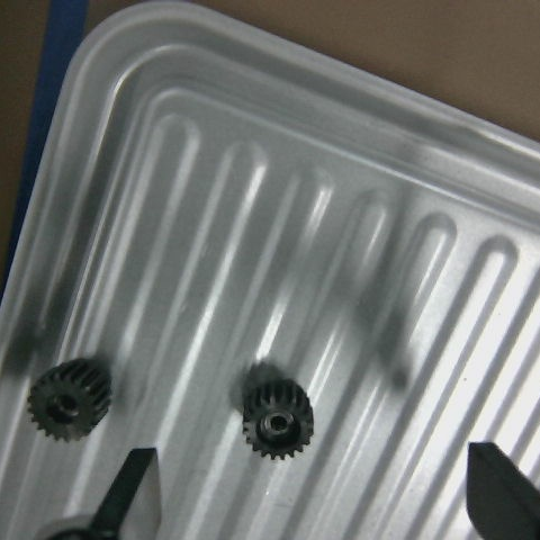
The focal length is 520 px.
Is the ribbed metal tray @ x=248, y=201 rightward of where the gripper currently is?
No.
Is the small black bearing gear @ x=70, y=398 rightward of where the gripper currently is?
No.
